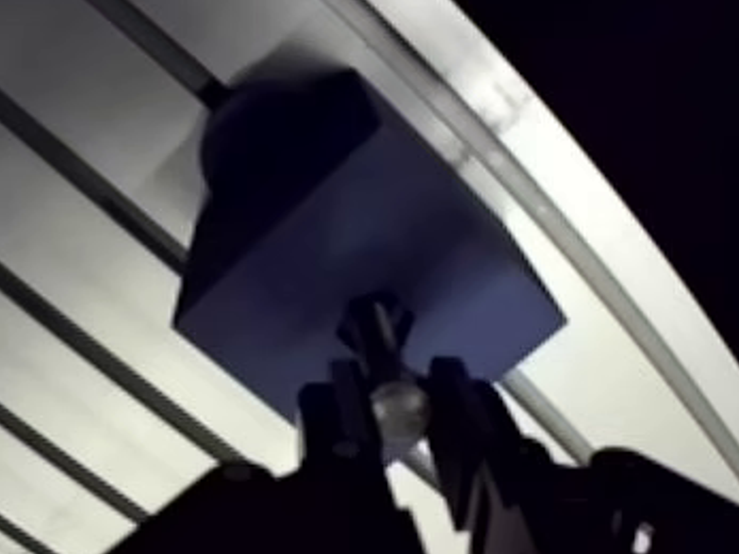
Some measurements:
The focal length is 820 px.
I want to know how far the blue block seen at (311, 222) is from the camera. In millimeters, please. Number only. 195
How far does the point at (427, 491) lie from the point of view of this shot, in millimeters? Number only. 326
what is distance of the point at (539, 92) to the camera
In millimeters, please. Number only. 262
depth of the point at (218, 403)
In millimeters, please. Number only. 297
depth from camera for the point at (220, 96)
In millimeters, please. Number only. 255
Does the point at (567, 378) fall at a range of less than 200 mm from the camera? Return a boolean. False
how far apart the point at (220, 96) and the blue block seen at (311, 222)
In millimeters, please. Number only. 82
